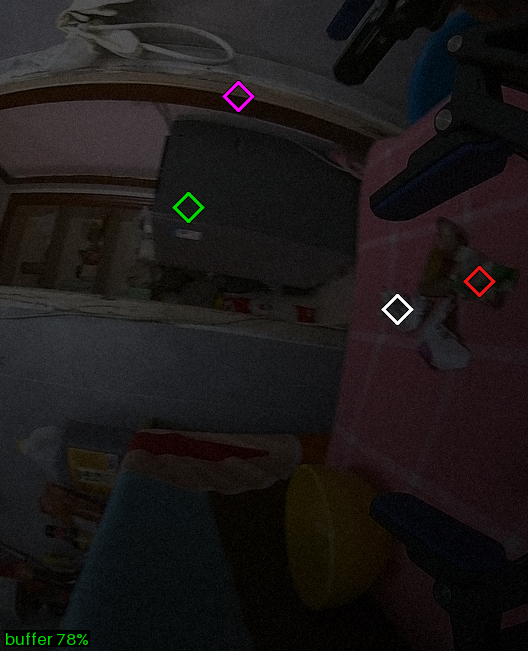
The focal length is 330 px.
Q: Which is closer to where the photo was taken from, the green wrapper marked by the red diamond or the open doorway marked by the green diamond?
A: the green wrapper
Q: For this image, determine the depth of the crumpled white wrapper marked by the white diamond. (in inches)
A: about 10.4 inches
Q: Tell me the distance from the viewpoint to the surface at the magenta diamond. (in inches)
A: about 31.4 inches
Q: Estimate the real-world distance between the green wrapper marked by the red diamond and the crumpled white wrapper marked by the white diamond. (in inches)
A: about 3.8 inches
